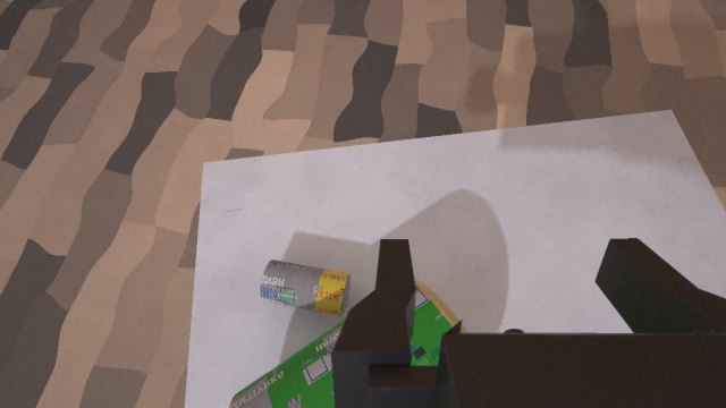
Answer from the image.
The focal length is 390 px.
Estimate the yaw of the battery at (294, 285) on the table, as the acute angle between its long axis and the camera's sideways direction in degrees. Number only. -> 11
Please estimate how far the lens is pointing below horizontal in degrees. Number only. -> 66
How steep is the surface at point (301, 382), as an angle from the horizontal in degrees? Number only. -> 34
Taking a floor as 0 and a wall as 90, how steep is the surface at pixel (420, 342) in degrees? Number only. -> 9
